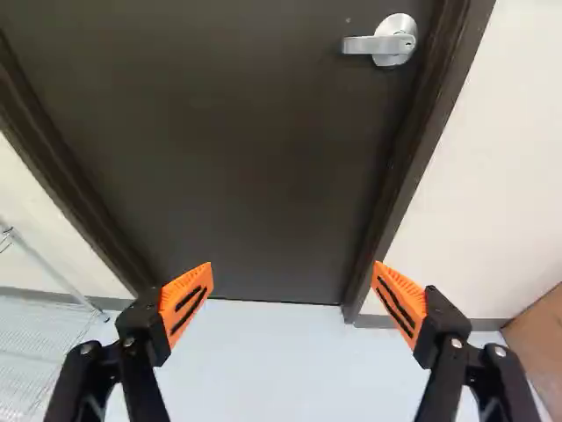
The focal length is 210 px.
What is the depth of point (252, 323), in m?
1.038
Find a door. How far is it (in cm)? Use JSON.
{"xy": [219, 159], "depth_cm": 55.9}
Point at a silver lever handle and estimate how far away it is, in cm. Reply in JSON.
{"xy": [381, 42], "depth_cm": 34.8}
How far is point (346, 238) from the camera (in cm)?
71.7
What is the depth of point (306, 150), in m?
0.518
